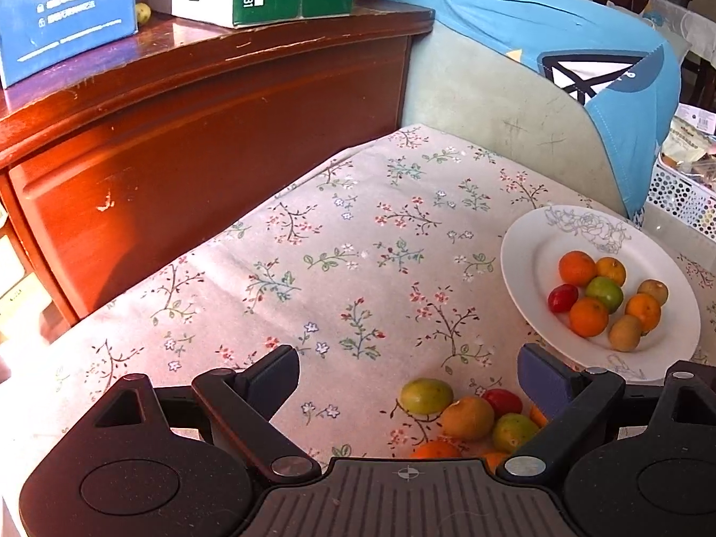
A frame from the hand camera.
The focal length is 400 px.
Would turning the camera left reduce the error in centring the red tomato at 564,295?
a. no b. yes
a
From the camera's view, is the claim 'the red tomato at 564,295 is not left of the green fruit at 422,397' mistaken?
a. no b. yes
a
